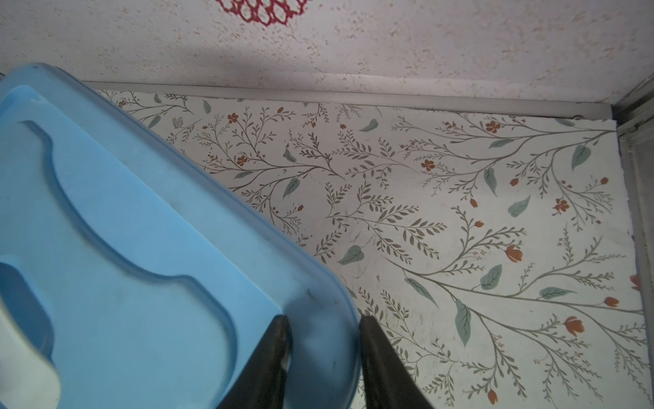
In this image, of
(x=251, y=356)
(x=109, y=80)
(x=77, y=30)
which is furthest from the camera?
(x=109, y=80)

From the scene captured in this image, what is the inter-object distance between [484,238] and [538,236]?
0.175ft

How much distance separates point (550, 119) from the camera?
0.919ft

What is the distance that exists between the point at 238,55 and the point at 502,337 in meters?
0.476

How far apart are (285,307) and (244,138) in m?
0.310

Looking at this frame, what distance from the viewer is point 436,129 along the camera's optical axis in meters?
0.302

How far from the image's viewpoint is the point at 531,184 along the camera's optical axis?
0.263 m

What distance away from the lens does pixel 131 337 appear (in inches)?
4.64

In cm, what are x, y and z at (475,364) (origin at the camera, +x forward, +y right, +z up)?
(22.5, 14.9, -15.4)

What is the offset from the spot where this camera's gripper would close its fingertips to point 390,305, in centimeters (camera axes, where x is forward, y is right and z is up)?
(15.9, 7.4, -6.0)

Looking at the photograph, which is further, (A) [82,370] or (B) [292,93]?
(B) [292,93]

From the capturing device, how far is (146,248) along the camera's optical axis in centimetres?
12.0

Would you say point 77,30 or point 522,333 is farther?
point 77,30

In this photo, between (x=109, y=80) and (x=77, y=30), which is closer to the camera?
(x=77, y=30)

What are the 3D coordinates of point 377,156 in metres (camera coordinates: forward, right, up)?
(0.306, 0.070, 0.053)

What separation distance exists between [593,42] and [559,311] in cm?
26.5

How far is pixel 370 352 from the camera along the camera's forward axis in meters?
0.074

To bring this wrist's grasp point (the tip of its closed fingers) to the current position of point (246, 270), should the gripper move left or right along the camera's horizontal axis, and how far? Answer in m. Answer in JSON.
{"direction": "left", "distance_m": 0.033}

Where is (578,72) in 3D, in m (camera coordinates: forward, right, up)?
(0.272, 0.304, 0.142)

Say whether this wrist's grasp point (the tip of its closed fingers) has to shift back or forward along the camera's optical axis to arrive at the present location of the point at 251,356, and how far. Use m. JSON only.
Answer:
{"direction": "back", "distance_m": 0.024}

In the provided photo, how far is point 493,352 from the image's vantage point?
0.226 metres

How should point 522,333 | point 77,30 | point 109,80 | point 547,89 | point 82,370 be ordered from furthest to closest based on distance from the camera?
1. point 109,80
2. point 77,30
3. point 547,89
4. point 522,333
5. point 82,370

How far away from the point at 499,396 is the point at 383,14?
1.268 feet

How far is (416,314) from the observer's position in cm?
24.6

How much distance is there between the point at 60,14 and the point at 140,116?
0.158 metres

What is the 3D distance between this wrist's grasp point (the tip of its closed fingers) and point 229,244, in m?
0.052

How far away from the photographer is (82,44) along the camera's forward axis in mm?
395
